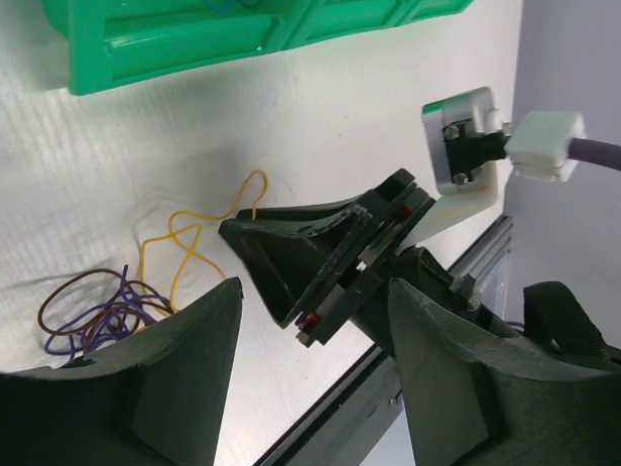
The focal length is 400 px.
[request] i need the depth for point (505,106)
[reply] approx. 60.2 centimeters
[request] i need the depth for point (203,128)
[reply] approx. 24.6 centimeters
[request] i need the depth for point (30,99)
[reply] approx. 18.1 centimeters
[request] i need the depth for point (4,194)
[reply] approx. 18.2 centimeters
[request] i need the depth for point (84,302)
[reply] approx. 21.9 centimeters
